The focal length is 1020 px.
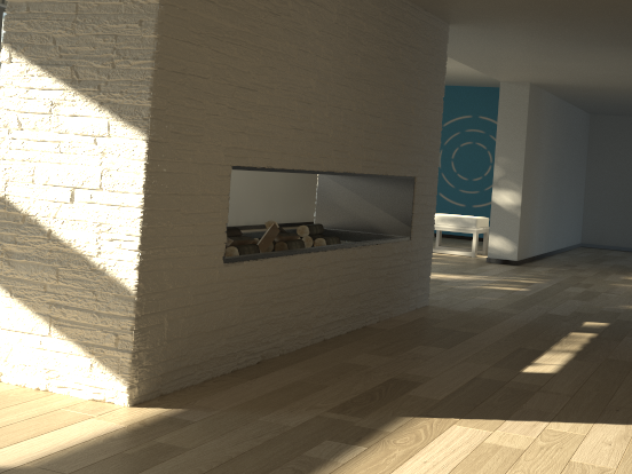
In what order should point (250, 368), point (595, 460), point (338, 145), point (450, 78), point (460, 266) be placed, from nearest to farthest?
point (595, 460) < point (250, 368) < point (338, 145) < point (460, 266) < point (450, 78)

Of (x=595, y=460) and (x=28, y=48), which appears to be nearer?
(x=595, y=460)

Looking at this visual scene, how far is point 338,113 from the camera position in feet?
17.2

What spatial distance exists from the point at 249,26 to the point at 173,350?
1.37 meters

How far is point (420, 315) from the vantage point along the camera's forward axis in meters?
6.57

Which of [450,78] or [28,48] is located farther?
[450,78]

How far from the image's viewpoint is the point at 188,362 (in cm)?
403

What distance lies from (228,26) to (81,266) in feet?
3.73

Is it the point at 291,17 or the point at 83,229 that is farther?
the point at 291,17

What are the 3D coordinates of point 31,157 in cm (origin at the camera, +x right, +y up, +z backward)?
(-107, 30, -380)

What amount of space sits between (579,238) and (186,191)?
38.9ft

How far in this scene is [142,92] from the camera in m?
3.61

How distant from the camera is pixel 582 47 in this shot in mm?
7654

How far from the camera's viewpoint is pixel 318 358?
4849mm

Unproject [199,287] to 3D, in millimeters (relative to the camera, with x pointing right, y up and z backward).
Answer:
(-462, -200, -4059)

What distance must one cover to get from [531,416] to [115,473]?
179cm

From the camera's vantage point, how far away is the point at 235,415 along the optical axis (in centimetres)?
368

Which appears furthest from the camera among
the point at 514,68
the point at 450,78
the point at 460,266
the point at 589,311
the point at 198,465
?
the point at 450,78

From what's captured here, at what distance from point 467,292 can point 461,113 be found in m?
6.89

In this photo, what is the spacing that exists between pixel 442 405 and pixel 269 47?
1.69 metres

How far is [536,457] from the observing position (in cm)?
344

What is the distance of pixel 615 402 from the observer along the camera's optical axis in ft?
14.4

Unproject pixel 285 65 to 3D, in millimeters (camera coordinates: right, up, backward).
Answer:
(-139, 780, -4584)
